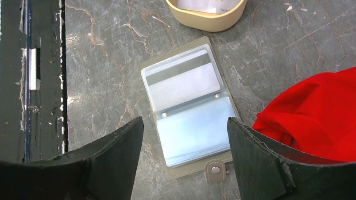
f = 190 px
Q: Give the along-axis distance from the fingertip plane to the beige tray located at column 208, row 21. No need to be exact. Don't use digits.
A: thirteen centimetres
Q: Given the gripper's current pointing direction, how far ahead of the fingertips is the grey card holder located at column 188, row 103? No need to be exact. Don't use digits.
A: seven centimetres
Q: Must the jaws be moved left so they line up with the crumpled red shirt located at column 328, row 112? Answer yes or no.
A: no
